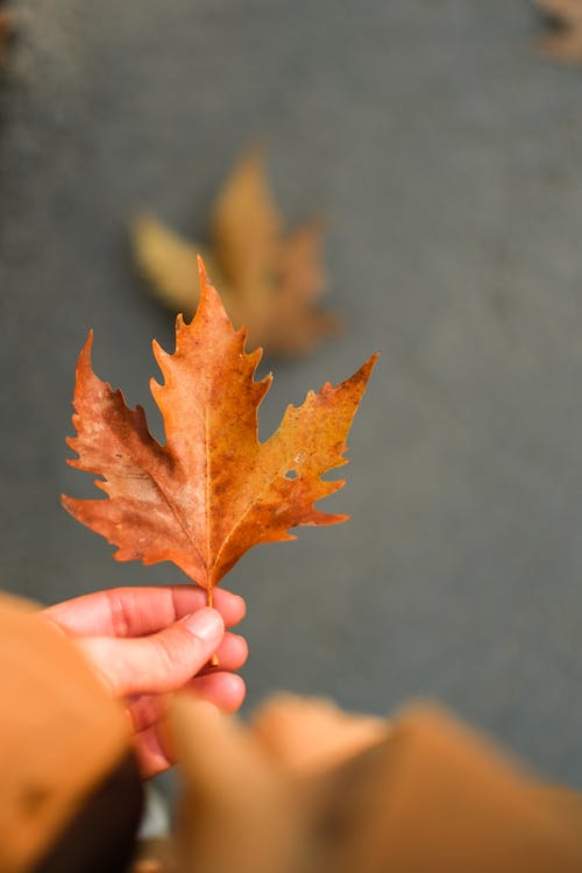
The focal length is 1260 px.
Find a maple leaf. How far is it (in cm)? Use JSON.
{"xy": [206, 452], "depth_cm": 42.0}
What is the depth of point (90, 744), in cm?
31.0
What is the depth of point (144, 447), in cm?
41.7
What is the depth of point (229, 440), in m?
0.418
